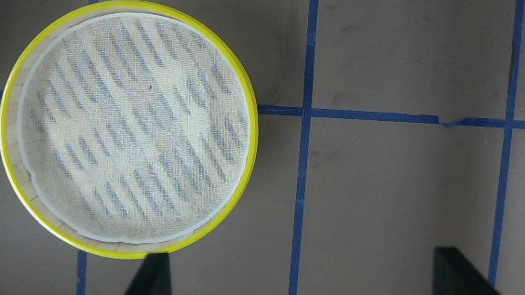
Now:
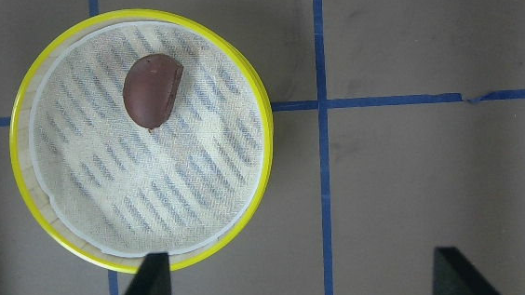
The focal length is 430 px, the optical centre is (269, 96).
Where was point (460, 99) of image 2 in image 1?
[437, 121]
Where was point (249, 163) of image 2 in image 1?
[231, 161]
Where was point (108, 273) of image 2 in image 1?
[78, 252]
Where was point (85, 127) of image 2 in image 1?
[74, 110]
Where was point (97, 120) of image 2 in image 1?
[87, 104]
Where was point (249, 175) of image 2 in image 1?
[231, 173]
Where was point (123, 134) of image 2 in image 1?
[111, 120]
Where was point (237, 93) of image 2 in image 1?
[228, 93]
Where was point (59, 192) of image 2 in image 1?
[41, 170]
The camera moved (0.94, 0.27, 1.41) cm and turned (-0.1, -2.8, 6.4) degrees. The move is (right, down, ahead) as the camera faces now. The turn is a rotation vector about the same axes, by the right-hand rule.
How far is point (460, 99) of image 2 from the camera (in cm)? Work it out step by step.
In image 1: (437, 121)
Lens distortion: small
Without the rotation = (437, 121) rotated by (0.1, 2.8, -6.4) degrees = (463, 100)
Parallax in x = 463 - 460 = 3 px, too small to triangulate
Depth ≈ 47.1 cm
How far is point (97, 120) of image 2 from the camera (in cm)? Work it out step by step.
In image 1: (87, 104)
Lens distortion: small
Without the rotation = (87, 104) rotated by (0.1, 2.8, -6.4) degrees = (113, 122)
Parallax in x = 113 - 97 = 16 px
Pixels from centre = 113 - 269 = -156 px
Depth = (focal length × move right - pixels from centre × move ahead) / parallax = (430 × 0.94 - (-156) × 1.41) / 16 = (404.2 - (-219.96)) / 16 = 624.16 / 16 = 39.0 cm
